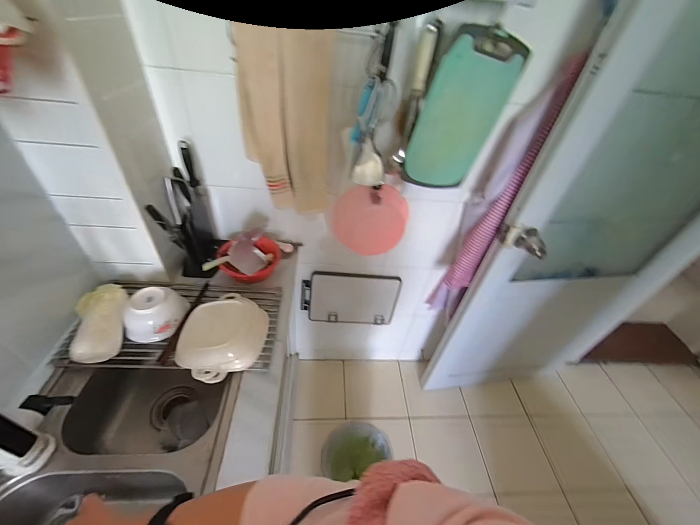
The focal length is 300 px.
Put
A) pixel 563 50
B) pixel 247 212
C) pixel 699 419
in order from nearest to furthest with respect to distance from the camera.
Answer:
pixel 563 50, pixel 247 212, pixel 699 419

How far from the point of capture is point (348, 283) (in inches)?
47.34

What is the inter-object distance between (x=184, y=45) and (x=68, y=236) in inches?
21.04

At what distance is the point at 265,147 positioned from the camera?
0.69 m

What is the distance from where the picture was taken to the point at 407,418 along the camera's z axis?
4.630ft

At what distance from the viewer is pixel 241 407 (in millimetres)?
635

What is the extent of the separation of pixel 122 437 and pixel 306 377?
0.83m

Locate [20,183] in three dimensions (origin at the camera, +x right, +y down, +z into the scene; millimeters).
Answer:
(-669, -161, 599)

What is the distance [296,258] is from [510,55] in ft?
2.58

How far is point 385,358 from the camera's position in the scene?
159.3cm

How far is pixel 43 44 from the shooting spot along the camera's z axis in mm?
493

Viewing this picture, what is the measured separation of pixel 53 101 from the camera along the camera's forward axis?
549 mm

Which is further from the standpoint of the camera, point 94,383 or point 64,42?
point 94,383

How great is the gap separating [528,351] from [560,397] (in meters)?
0.27

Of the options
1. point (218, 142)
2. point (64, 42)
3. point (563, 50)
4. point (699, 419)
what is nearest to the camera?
point (64, 42)

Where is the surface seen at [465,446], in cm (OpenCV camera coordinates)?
(53.9, 85.7, 137.6)

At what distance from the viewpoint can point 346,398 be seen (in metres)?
1.45

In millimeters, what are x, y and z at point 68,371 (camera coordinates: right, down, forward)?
(-626, 242, 657)

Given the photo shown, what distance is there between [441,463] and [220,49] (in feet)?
5.65

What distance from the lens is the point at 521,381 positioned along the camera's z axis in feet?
5.44

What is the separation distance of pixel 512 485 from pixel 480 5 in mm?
1720

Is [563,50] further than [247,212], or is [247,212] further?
[247,212]
